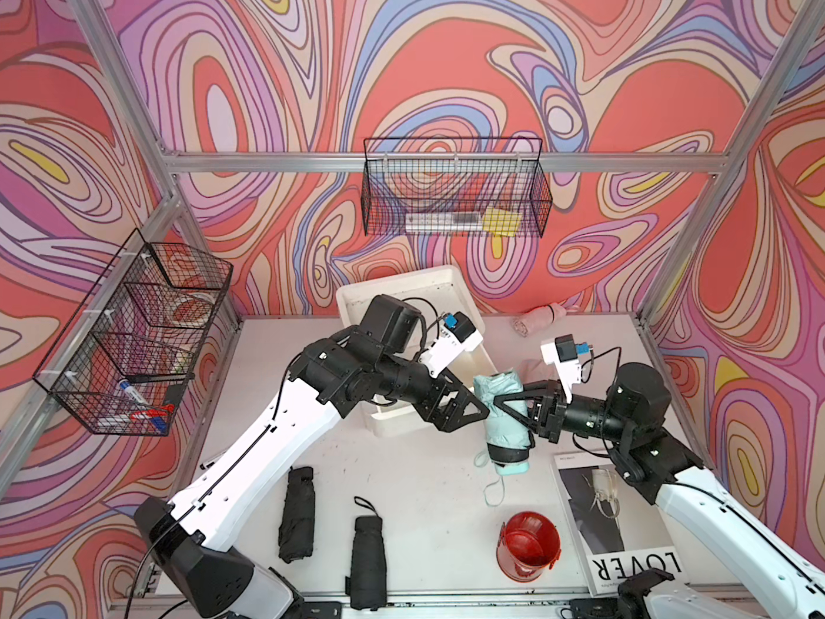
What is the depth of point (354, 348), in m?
0.531
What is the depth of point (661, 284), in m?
1.163
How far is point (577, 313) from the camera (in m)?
1.261
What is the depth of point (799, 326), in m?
0.755
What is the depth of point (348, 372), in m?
0.469
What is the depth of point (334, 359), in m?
0.499
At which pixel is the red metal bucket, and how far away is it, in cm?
(529, 543), 82.1 cm
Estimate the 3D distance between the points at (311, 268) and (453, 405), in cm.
73.5
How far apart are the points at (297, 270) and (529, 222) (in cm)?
61.2
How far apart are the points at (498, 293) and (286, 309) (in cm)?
61.3
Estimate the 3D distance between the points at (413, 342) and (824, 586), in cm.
49.0
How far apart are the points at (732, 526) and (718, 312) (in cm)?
64.1
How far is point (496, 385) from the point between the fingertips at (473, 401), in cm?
4.6
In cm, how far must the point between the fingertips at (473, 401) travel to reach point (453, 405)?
9.8
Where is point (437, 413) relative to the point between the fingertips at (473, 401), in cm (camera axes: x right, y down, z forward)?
-5.9, 0.7, -8.2
